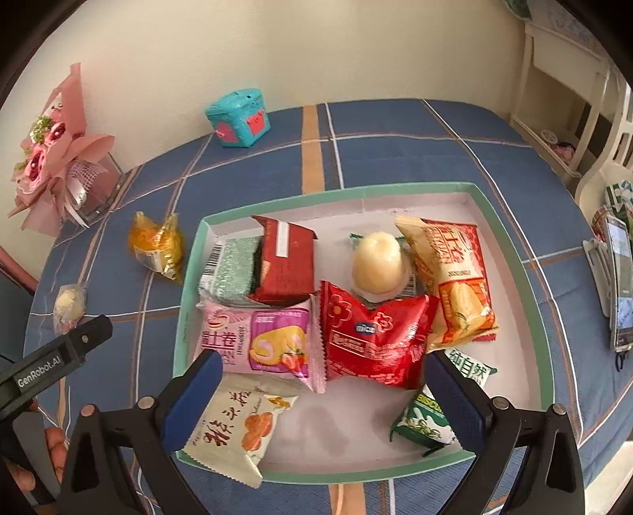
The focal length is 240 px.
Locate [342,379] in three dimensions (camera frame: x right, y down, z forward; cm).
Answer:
(1.5, 7.3, 16.5)

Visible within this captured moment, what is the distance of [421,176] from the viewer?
0.816 feet

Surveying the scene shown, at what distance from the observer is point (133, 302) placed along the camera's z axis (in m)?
0.229

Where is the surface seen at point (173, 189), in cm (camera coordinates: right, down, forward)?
(-23.3, -14.2, 31.4)

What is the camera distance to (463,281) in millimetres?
135

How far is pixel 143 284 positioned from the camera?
23.9cm

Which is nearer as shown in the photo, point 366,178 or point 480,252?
point 480,252

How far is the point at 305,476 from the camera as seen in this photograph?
120 mm

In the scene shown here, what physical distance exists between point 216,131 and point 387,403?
0.430 metres

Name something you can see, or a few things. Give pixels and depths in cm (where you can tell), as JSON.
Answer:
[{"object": "pale snack", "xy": [70, 303]}, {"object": "red packet", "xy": [372, 337], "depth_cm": 13.2}, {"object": "orange cake", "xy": [158, 246], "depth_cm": 20.5}, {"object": "pink roll packet", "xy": [257, 340], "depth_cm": 15.0}, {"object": "green-rimmed white tray", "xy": [540, 324]}, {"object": "stand", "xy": [600, 280]}]

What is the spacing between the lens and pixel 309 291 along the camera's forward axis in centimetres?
17.6

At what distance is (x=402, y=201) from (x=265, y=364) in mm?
192

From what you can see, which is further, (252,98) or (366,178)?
(252,98)

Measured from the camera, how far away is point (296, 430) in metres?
0.151

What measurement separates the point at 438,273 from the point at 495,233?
0.108 metres

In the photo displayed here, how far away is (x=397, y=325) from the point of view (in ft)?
0.444

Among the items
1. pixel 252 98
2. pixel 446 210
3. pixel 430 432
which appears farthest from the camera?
pixel 252 98

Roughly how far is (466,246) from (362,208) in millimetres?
115
